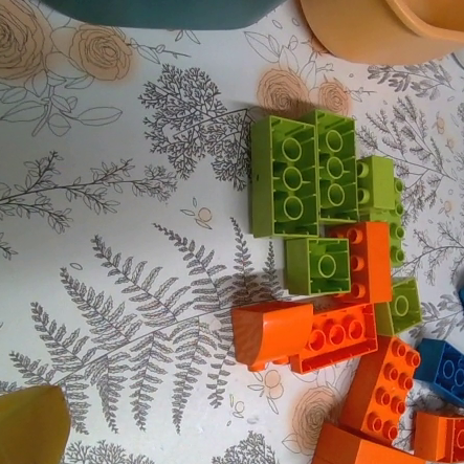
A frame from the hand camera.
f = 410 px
**Which of the image's two halves, left or right, should you print if you want the orange brick located at (374, 407) in the print?**
right

**Which thirds line could the green brick located at (317, 261) reach without crossing the centre of the frame: left or right?**
right

**Looking from the bottom of the picture upward, is the orange brick located at (374, 407) seen later than the green brick located at (317, 261)?**
no

**If the gripper closed right now aiming at the orange brick located at (374, 407), on which side of the orange brick located at (374, 407), from the camera's view, would the gripper close, right or left?**
left

